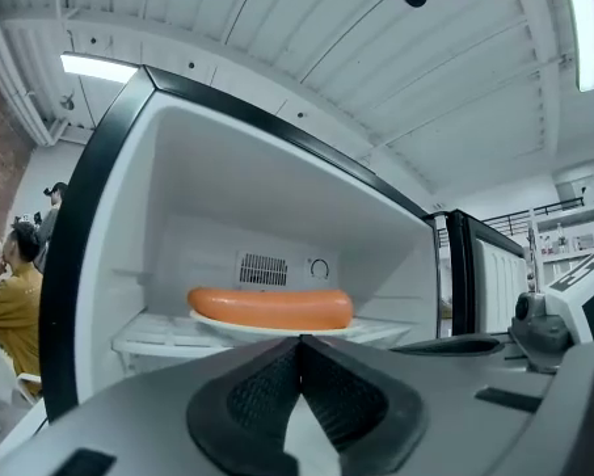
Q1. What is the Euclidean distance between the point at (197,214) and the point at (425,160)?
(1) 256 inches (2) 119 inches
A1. 2

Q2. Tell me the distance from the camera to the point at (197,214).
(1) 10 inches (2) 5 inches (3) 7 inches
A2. 1

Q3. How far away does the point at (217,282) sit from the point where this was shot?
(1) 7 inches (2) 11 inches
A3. 2

